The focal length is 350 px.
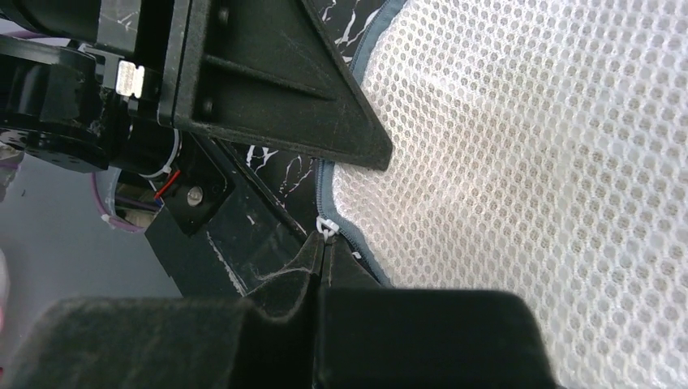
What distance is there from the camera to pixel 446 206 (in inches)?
4.77

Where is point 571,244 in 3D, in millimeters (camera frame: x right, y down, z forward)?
(66, 13, 102)

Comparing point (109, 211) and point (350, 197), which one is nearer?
point (350, 197)

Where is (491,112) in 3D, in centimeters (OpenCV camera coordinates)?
(5.0, -2.9, 11.9)

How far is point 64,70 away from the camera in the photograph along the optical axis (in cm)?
24.9

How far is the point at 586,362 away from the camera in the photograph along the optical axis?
10.0 cm

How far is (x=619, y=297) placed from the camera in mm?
94

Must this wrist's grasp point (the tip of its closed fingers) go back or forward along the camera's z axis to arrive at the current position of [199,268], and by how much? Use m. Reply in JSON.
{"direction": "forward", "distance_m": 0.173}

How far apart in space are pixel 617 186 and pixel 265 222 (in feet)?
0.830

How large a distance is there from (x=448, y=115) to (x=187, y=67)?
0.293 ft

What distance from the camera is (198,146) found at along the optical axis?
0.349 metres

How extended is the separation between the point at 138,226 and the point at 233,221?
13.1 centimetres

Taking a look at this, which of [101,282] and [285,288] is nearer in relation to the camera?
[285,288]

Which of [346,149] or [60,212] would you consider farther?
[60,212]

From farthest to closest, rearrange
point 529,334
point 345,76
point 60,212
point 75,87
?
point 60,212 > point 75,87 > point 345,76 > point 529,334

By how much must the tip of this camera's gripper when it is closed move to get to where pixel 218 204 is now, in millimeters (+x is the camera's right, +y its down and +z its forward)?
(-110, -12, 179)

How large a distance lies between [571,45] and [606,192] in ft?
0.155

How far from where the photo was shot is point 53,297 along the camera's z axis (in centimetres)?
41.8

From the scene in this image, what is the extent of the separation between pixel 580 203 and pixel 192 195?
12.64 inches

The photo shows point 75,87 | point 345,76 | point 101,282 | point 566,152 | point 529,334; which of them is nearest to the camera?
point 529,334

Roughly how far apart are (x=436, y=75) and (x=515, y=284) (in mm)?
80

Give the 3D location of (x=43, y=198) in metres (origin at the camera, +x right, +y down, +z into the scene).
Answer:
(-0.410, 0.001, 0.473)

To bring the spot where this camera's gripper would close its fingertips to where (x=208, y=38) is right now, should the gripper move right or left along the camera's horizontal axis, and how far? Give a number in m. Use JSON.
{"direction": "left", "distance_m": 0.035}

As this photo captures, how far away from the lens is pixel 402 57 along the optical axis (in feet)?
0.458

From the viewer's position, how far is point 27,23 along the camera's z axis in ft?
0.387

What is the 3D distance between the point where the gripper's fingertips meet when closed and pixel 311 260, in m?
0.043

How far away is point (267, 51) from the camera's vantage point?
124mm
